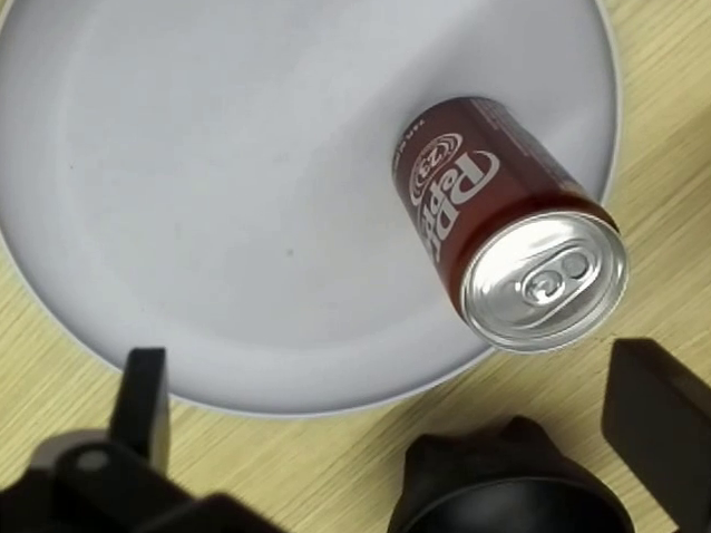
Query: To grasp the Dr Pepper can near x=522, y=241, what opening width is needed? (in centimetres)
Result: 5.3 cm
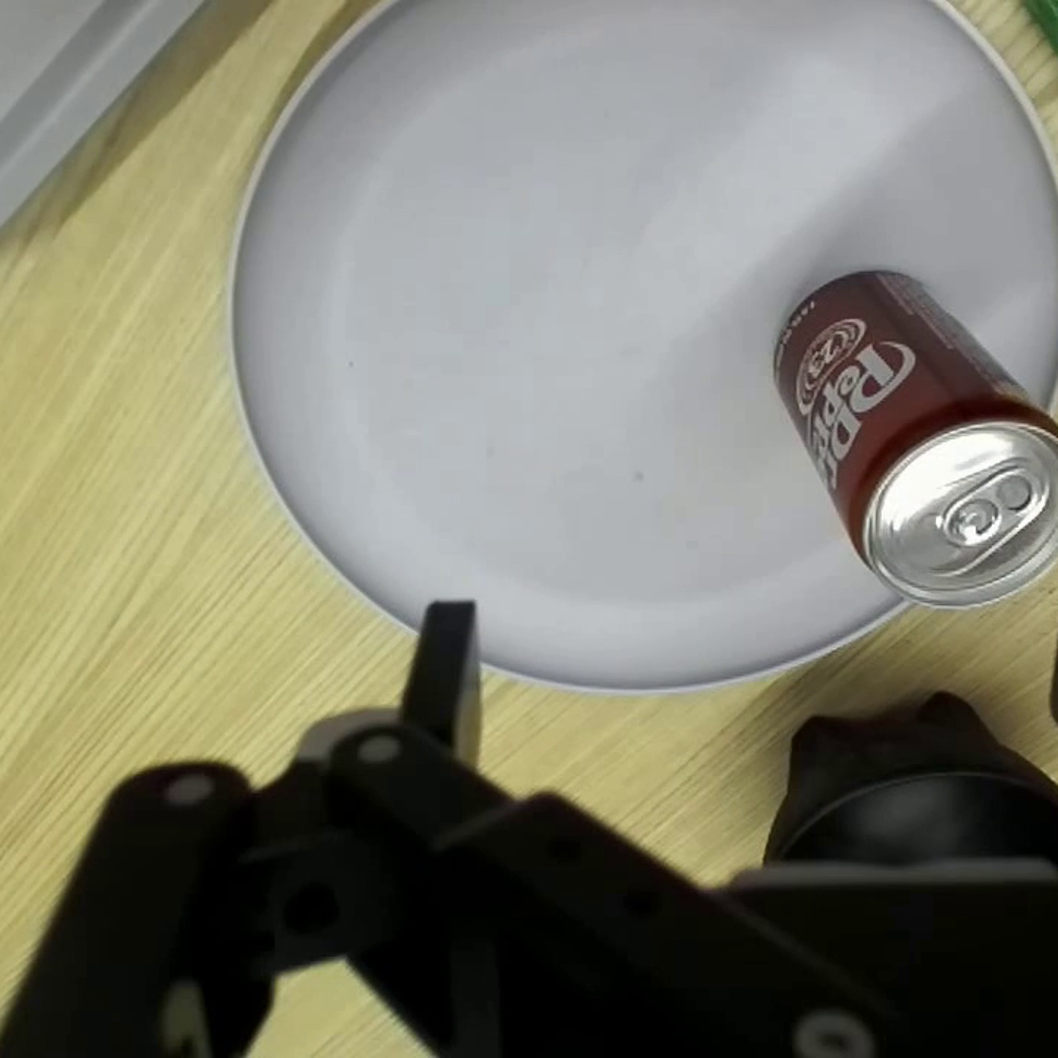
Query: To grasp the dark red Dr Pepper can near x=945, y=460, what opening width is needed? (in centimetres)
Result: 5.3 cm
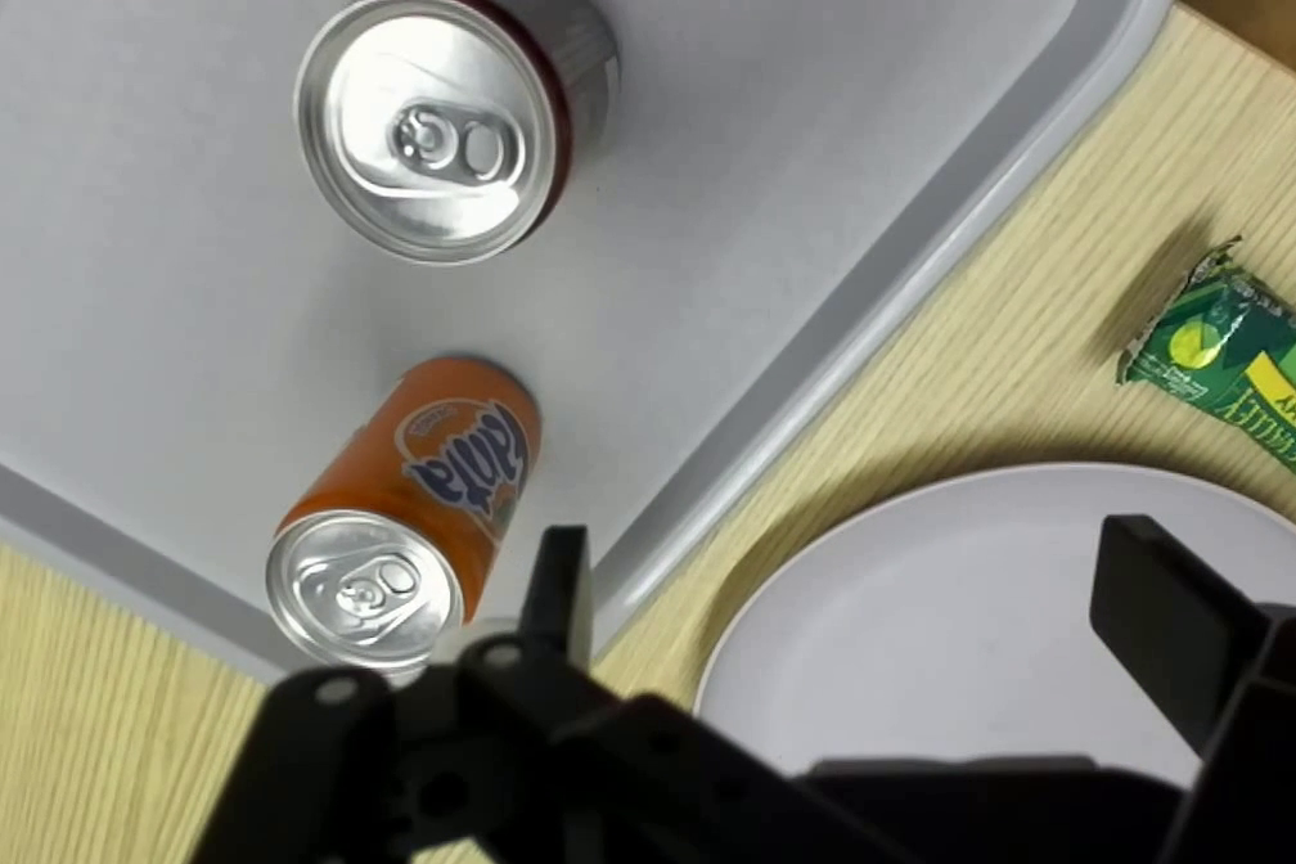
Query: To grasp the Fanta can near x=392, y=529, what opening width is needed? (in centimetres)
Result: 5.4 cm
